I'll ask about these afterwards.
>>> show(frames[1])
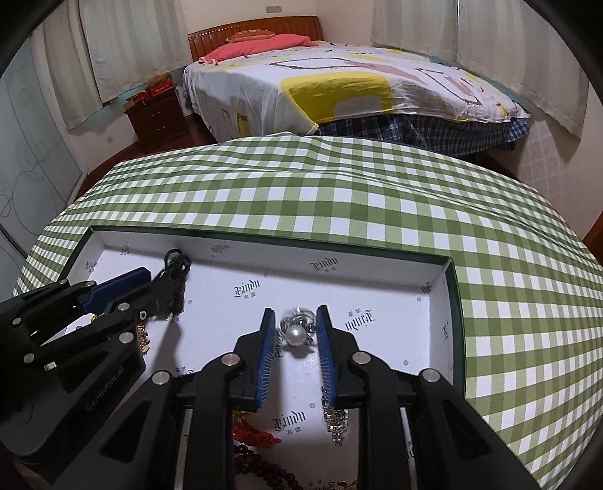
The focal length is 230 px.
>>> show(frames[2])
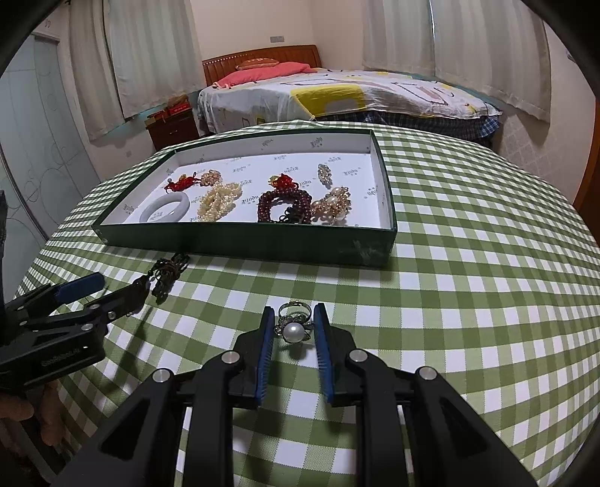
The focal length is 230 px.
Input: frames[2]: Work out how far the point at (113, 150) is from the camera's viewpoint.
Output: The point at (113, 150) sits about 66.8 inches away.
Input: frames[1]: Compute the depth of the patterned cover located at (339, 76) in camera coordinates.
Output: It's roughly 11.7 inches from the lens.
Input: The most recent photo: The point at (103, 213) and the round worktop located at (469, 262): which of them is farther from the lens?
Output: The point at (103, 213) is the farther one.
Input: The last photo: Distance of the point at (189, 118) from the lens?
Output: Depth: 66.2 inches.
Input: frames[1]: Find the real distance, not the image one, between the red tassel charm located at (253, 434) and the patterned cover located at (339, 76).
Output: approx 18.1 inches
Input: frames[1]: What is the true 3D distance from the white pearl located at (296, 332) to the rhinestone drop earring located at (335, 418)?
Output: Just about 2.2 inches.
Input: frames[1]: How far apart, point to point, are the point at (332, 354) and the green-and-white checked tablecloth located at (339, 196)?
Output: Looks like 5.3 inches.
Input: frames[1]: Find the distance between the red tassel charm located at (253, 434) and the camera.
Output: Depth: 3.6 inches.
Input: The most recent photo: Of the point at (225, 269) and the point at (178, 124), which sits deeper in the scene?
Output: Farther: the point at (178, 124)
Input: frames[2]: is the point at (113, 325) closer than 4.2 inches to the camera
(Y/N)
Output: N
